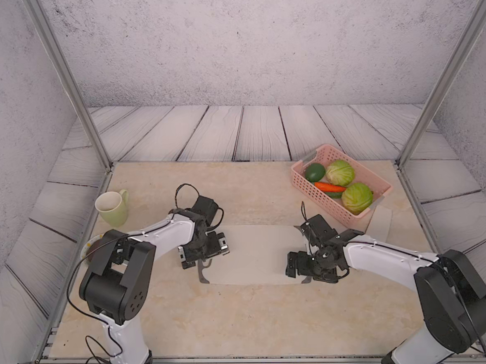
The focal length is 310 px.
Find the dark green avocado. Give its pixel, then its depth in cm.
(314, 172), 115.0 cm
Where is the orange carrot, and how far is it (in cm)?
(326, 187), 112.2 cm
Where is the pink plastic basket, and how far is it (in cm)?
(326, 153), 120.1 cm
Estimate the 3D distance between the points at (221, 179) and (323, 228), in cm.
53.1
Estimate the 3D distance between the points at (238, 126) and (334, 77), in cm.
36.6
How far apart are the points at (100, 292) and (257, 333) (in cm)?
48.0
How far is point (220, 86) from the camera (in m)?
1.025
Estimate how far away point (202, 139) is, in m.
1.187
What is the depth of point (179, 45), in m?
0.926
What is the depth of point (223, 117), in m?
1.115
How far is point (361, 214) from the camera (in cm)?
97.6
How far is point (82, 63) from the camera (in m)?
0.961
